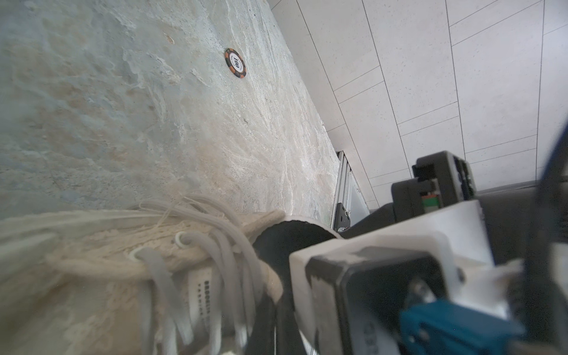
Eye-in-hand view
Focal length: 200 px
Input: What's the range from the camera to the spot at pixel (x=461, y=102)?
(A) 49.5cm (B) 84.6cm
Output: A
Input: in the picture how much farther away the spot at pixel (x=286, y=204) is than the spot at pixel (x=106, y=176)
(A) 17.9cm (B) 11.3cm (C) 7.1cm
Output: A
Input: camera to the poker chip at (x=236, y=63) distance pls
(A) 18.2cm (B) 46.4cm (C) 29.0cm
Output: C
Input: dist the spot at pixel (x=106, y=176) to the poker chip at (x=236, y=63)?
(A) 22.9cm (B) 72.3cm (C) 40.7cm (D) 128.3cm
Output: A
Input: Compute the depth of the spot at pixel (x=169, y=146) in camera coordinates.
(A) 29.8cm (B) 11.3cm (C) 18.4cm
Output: C
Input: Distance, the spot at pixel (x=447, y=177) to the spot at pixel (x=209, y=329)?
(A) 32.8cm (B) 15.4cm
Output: B
